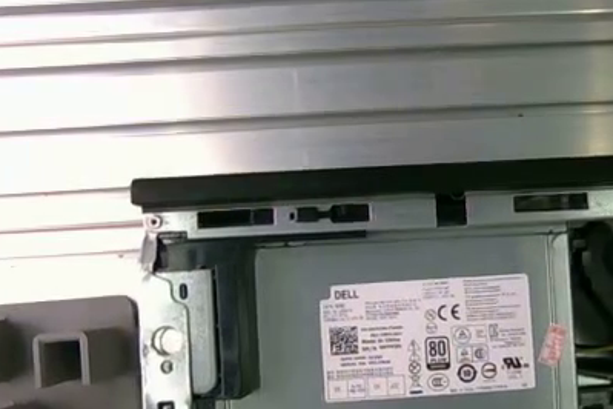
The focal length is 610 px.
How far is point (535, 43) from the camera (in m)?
0.387
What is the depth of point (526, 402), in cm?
22.4
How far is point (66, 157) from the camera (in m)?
0.379
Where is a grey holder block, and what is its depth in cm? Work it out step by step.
Location: (85, 357)
Endpoints: (34, 362), (126, 354)
Span in the image = sqrt((126 - 34)^2 + (362 - 354)^2) = 92 px
Actual span: about 5.1 cm
Distance = focal length * actual span / span in the image = 610 * 5.1 / 92 = 33.8 cm
